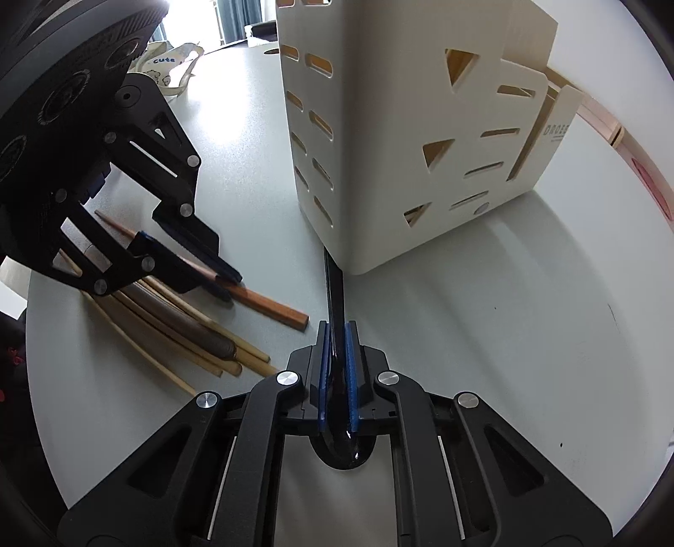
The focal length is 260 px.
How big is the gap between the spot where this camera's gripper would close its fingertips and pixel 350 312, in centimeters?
3.0

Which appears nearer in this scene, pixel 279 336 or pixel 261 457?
pixel 261 457

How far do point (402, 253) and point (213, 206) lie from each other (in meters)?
0.159

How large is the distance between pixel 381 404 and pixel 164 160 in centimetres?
19.0

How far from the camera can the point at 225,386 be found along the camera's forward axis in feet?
0.436

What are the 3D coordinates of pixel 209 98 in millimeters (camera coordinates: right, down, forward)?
(-206, -275, 323)

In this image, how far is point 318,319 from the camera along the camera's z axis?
0.508 ft

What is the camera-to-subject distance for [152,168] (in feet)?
0.434

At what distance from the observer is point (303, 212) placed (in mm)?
195

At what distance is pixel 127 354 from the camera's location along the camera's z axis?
0.137m

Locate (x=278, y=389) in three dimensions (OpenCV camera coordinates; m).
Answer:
(-0.018, 0.039, 0.074)

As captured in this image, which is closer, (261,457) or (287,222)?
(261,457)

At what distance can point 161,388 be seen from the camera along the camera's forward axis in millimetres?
129

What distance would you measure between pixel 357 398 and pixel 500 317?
13.4cm

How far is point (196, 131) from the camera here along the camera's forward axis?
0.267m

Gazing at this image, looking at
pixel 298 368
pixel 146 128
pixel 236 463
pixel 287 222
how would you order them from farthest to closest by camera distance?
pixel 287 222 > pixel 146 128 > pixel 298 368 > pixel 236 463

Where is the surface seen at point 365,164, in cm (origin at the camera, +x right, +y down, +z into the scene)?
(1.2, -3.9, 9.4)

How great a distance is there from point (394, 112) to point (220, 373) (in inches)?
6.30

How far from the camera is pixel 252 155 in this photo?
0.763 ft

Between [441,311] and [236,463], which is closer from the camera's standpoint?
[236,463]

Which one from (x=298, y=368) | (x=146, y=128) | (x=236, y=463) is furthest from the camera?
(x=146, y=128)

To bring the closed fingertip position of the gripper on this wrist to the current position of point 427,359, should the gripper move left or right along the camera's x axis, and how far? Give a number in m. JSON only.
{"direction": "right", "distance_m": 0.055}

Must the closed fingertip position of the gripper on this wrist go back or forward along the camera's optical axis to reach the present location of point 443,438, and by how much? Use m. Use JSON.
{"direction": "back", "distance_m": 0.065}

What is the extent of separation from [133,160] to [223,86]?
343 mm

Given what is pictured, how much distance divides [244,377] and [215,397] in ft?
0.240

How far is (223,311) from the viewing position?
156 millimetres

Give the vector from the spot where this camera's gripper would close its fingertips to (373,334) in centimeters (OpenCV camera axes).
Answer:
(2.2, 0.4, 2.1)
